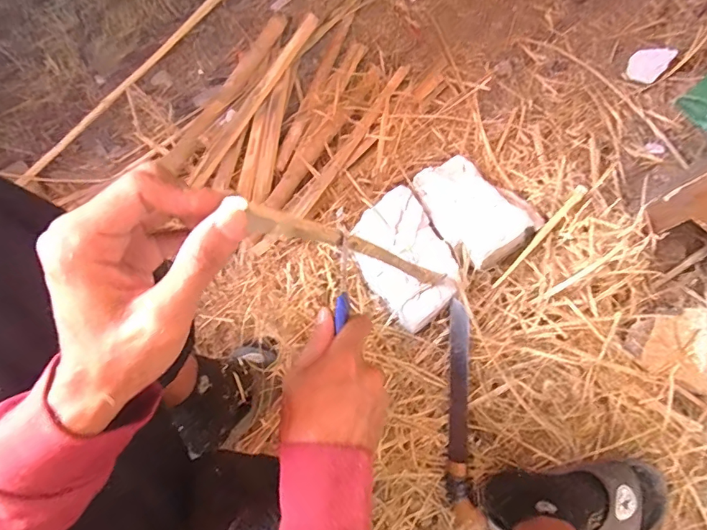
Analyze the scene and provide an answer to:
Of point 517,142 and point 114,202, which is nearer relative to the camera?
point 114,202

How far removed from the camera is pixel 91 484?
0.28 m

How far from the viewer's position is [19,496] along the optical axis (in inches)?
9.39

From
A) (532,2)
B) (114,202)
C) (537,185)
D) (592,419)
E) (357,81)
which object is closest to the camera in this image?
(114,202)

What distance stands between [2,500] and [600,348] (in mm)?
711

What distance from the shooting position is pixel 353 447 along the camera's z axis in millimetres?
310

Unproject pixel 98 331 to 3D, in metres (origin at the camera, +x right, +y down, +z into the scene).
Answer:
(-0.115, 0.030, 0.206)

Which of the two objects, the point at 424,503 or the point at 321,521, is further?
the point at 424,503

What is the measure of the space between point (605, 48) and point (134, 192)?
3.533 ft

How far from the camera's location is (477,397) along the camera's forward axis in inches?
27.17

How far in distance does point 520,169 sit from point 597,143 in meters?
0.16

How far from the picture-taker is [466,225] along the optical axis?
28.89 inches

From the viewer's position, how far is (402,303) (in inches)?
27.01

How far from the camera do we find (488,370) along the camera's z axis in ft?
2.25

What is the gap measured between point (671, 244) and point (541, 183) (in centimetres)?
27.7

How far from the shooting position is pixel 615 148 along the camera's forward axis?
873 millimetres

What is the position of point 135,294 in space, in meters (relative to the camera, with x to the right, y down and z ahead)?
(-0.100, 0.013, 0.210)

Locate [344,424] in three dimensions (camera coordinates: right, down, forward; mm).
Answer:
(-6, 109, 313)

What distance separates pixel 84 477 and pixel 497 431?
1.909 feet

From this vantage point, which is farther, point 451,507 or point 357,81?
point 357,81

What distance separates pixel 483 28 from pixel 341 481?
99.0 centimetres

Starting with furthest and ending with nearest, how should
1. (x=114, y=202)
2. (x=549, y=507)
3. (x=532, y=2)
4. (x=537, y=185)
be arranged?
(x=532, y=2) > (x=537, y=185) > (x=549, y=507) > (x=114, y=202)

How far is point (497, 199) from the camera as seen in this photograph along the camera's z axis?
743 millimetres
